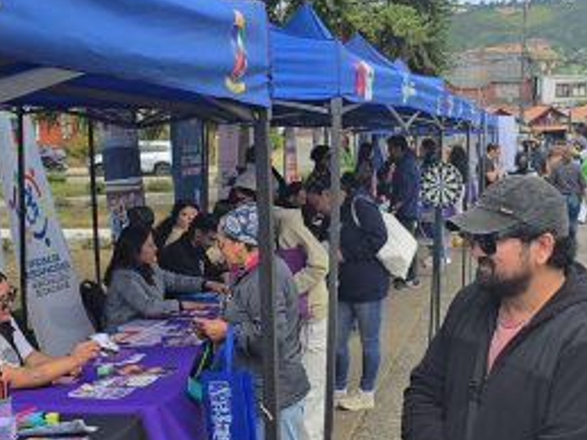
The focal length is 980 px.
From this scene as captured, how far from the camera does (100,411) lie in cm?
444

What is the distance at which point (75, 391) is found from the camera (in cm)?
485

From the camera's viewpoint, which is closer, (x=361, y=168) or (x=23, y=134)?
(x=23, y=134)

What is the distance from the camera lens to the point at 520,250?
2.32m

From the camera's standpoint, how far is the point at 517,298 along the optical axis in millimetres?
2339

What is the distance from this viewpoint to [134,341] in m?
5.96

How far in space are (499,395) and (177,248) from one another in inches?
250

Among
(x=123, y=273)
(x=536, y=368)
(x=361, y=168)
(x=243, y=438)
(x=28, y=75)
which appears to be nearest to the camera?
(x=536, y=368)

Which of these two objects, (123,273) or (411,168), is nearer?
(123,273)

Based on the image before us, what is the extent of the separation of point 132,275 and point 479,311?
4.65 m

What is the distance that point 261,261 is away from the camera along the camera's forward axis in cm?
398

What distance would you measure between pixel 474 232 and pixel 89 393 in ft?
9.65

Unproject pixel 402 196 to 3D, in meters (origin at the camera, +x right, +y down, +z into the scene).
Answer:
(1.46, -0.32, 13.01)

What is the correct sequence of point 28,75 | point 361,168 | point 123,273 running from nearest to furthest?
point 28,75, point 123,273, point 361,168

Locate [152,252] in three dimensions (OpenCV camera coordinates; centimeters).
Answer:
(-99, 24, 725)

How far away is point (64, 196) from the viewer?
3095cm

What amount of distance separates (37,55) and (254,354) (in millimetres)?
2366

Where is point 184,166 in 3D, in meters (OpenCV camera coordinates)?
(-1.25, -0.62, 11.74)

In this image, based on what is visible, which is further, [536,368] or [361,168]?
[361,168]

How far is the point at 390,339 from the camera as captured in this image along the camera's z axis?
9391 millimetres

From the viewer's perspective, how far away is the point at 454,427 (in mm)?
2371

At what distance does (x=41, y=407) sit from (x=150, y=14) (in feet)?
7.48

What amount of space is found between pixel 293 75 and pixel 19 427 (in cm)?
190
